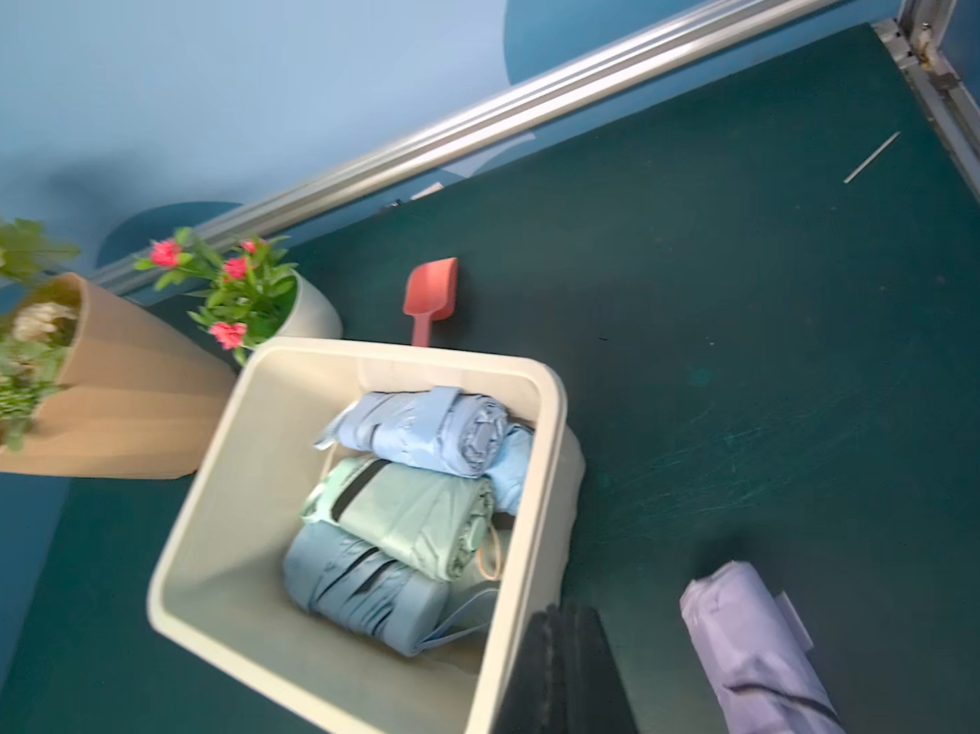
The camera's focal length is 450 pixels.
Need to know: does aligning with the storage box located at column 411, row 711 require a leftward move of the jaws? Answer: Yes.
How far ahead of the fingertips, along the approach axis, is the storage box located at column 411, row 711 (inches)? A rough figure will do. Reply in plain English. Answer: The axial distance from the jaws to the storage box located at column 411, row 711 is 4 inches.
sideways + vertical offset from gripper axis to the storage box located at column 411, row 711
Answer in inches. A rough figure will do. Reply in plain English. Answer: The sideways and vertical offset from the gripper's axis to the storage box located at column 411, row 711 is 3 inches left and 8 inches down.
